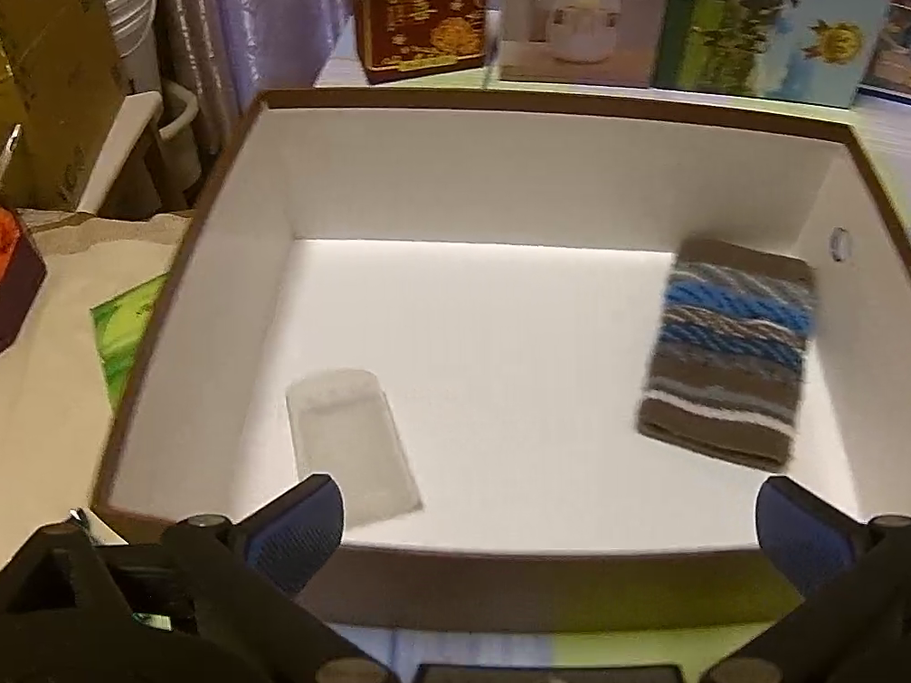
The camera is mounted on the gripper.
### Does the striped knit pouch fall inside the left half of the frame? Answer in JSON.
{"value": "no"}

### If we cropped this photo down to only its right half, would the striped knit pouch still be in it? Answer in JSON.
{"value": "yes"}

